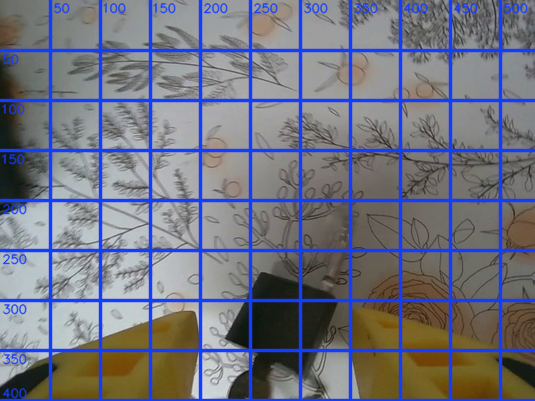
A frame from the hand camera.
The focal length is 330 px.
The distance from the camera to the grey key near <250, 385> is 5 inches.
